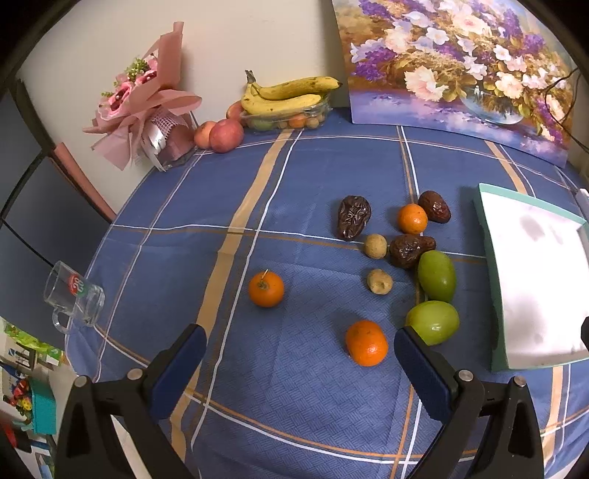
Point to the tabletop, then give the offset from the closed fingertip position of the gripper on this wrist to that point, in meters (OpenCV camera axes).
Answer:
[313,166], offset (0.025, -0.178, 0.196)

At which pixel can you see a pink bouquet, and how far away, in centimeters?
(144, 100), 25.5 centimeters

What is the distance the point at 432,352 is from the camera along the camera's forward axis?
0.076 meters

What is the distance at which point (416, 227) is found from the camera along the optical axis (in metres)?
0.218

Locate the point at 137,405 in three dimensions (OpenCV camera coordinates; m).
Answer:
(-0.049, 0.045, 0.045)

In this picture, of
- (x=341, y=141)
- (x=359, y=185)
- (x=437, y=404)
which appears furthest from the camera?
(x=341, y=141)

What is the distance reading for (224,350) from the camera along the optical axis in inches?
8.31

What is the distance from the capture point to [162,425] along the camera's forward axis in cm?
17.2

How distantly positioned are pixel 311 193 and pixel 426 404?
0.905 feet

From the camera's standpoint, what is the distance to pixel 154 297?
266mm

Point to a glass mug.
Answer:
(72,295)

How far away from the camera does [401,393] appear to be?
156 millimetres

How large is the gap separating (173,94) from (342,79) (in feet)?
1.176

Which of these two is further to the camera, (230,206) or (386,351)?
(230,206)

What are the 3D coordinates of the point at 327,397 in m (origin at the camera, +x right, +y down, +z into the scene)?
(0.026, 0.120, 0.170)

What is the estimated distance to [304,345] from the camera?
200 millimetres

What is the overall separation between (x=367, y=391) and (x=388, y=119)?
446 mm

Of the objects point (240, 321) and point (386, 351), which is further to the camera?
point (240, 321)

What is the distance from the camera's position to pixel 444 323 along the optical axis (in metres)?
0.151

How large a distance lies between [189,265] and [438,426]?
33.9cm
